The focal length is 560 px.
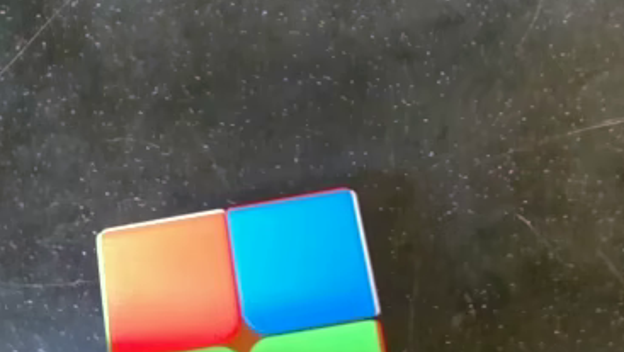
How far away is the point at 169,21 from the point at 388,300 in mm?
105

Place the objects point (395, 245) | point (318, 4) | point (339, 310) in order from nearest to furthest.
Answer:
1. point (339, 310)
2. point (395, 245)
3. point (318, 4)

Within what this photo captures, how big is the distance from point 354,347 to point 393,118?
0.080 metres

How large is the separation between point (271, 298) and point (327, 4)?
0.103m

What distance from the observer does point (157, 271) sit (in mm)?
102

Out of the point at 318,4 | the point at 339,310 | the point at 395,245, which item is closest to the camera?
the point at 339,310

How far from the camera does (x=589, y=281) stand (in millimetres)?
147

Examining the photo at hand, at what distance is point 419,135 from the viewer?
0.521 feet

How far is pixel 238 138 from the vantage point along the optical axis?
0.524 ft

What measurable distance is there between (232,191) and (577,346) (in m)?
0.100

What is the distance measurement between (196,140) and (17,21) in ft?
0.231

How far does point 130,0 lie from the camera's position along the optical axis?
0.569 ft

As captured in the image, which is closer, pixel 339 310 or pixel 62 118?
pixel 339 310

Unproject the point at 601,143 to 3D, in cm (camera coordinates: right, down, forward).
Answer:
(8.0, -0.9, 15.7)

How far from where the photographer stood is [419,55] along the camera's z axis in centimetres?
16.6

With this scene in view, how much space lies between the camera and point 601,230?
0.150 meters

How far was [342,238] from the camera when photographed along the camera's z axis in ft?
0.336

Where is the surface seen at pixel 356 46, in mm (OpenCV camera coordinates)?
(13, -37, 167)

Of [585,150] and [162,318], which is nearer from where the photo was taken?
[162,318]

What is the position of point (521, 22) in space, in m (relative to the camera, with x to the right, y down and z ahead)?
(0.061, -0.044, 0.168)

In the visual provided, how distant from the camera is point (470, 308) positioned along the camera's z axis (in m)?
0.145

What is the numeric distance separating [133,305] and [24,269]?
6.9cm

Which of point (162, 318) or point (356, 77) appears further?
point (356, 77)
